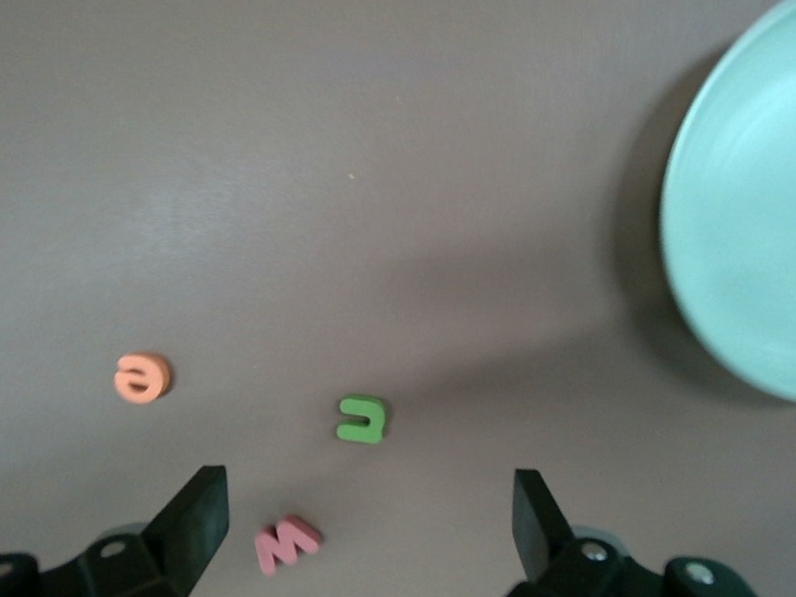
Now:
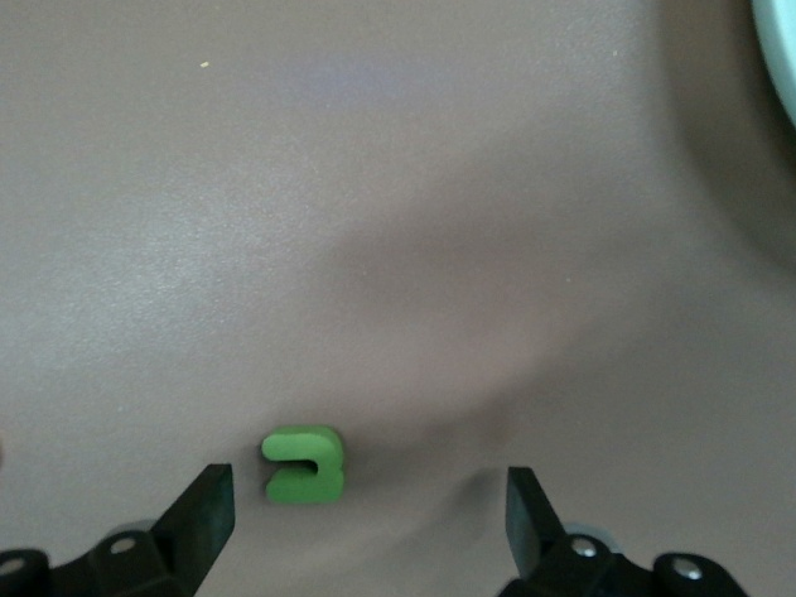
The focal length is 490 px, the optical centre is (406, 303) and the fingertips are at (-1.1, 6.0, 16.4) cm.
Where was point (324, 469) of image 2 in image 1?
[373, 423]
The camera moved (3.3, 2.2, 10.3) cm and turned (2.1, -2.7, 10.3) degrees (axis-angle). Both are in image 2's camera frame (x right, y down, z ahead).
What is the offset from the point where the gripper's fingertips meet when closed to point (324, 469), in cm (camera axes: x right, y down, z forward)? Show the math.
Match in image 1: (373, 423)
Lens distortion: small
Corrected for the turn = (373, 423) rotated by (-2.1, 2.7, -10.3) degrees = (420, 444)
Parallax in x = 420 - 324 = 96 px
Pixels from centre = 420 - 406 = 14 px
Depth = (focal length * move right - pixels from centre * move ahead) / parallax = (490 * 3.3 - 14 * 10.3) / 96 = (1617 - 144.2) / 96 = 1472.8 / 96 = 15.3 cm
Right of the camera = (x - centre x) * depth / focal length = (324 - 406) * 15.3 / 490 = -2.6 cm
Down from the camera = (y - centre y) * depth / focal length = (469 - 303) * 15.3 / 490 = 5.2 cm
From the fingertips = (right, down, depth) - fingertips = (-2.6, 5.2, 15.3) - (-1.1, 6.0, 16.4) = (-1.5, -0.8, -1.1) cm
Between the fingers? yes
